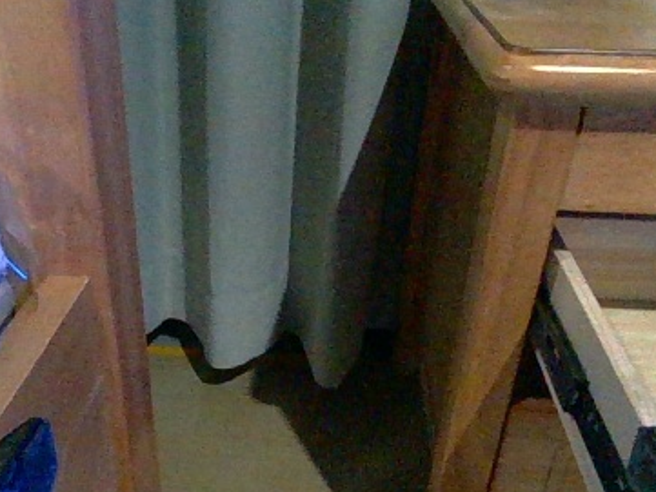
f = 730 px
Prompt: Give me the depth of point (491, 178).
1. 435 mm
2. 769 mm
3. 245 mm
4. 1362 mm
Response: 1

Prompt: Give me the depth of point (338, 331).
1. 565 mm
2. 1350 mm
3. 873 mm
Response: 3

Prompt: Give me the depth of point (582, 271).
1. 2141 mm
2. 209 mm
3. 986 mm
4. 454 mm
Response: 4

